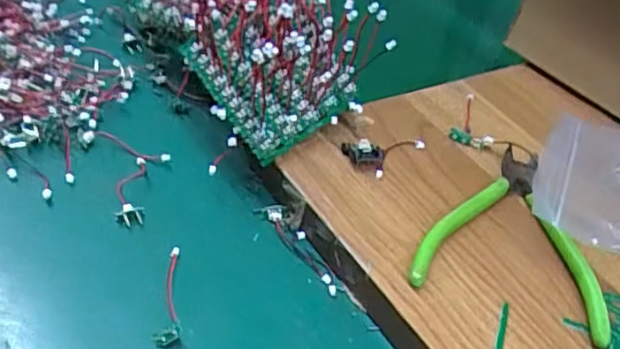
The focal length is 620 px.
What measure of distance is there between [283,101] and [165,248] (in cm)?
11.2

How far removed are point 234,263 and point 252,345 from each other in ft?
0.184

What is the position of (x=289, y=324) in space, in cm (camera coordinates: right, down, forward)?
(-1.1, 8.0, 32.3)

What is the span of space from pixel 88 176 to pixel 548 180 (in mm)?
280

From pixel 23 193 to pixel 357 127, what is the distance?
0.210 m

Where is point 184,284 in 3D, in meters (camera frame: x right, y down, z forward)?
(-0.069, 0.061, 0.337)

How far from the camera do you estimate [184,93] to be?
45.5 centimetres

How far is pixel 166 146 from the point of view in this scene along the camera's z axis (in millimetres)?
407

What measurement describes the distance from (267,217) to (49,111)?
0.160 metres

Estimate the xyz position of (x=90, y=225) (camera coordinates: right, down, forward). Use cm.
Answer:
(-12.8, 3.1, 35.9)

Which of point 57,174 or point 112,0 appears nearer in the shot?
point 57,174

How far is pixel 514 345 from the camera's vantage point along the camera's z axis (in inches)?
11.82

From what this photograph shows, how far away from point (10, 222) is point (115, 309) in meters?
0.096

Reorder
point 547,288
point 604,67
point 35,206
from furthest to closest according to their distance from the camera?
point 604,67 → point 35,206 → point 547,288

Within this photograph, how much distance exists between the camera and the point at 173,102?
0.447 m

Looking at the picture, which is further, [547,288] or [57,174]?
[57,174]

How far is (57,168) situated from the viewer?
1.267 ft

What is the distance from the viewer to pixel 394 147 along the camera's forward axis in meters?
0.405

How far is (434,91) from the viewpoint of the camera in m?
0.456

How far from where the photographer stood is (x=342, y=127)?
0.404 meters

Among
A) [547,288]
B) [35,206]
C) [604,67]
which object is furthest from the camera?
[604,67]

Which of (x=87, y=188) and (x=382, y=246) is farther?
(x=87, y=188)

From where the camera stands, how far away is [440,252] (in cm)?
33.6
